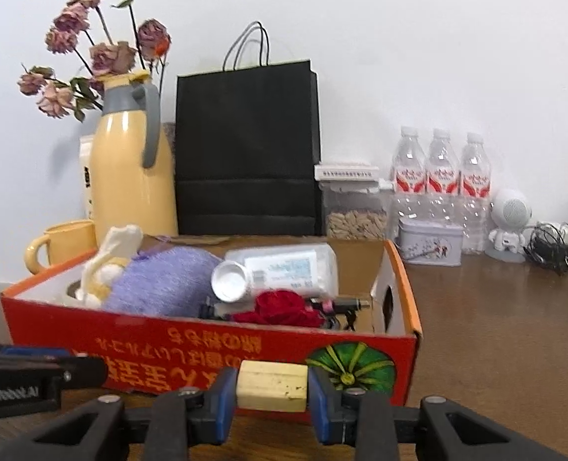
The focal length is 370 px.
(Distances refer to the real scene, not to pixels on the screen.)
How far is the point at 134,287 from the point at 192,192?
0.408m

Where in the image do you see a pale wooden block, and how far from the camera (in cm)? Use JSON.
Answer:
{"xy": [271, 386], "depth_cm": 12.0}

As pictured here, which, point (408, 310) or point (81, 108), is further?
point (81, 108)

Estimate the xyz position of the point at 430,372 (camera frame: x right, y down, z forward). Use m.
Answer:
(0.119, 0.109, 0.262)

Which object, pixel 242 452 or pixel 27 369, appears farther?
pixel 242 452

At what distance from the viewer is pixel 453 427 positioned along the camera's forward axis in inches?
2.92

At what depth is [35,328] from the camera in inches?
9.31

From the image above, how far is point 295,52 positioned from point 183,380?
2.093ft

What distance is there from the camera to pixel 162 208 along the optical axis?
54.7cm

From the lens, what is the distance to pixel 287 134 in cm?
58.8

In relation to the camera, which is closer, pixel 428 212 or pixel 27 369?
pixel 27 369

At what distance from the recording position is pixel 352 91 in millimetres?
658

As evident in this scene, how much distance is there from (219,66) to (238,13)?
0.414ft

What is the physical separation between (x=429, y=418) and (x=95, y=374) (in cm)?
13.5

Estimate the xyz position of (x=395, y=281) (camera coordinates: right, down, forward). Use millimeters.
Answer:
(92, 40, 293)

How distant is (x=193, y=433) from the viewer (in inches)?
3.22

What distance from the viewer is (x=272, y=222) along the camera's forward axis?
61.8 centimetres

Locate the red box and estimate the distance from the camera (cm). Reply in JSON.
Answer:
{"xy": [211, 357], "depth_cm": 20.7}

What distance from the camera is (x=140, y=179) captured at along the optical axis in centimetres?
51.4

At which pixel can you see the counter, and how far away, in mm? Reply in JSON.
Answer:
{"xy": [518, 351], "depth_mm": 282}
